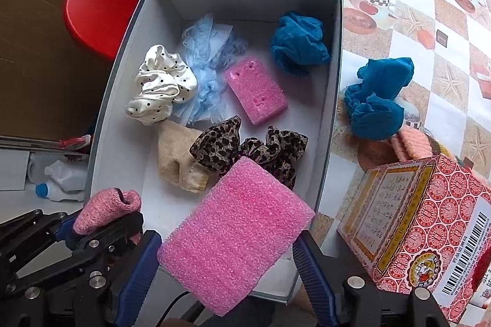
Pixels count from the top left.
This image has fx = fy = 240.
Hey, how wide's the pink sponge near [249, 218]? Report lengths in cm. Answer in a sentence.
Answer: The breadth of the pink sponge near [249, 218] is about 4.5 cm.
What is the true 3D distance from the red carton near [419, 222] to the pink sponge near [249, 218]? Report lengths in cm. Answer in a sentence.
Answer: The estimated distance from the pink sponge near [249, 218] to the red carton near [419, 222] is 8.6 cm.
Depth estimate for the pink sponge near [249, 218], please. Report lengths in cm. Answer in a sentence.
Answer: The camera is separated from the pink sponge near [249, 218] by 10.9 cm.
